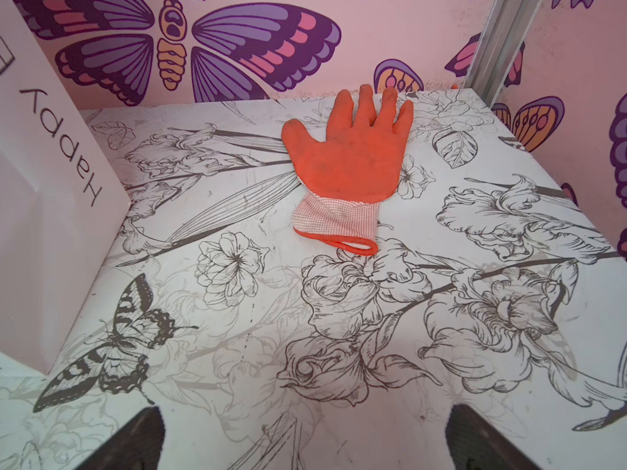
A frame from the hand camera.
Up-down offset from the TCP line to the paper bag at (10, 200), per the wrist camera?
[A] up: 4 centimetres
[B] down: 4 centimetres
A
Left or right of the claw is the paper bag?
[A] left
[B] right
A
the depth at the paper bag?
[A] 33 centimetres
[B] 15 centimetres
B
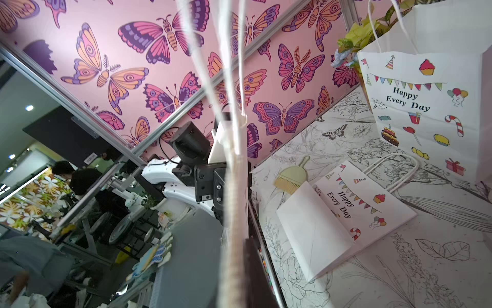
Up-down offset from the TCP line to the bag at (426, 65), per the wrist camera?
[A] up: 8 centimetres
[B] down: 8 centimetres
A
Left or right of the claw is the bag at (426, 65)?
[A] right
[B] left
A
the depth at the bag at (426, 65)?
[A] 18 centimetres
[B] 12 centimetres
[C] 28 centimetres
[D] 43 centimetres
C
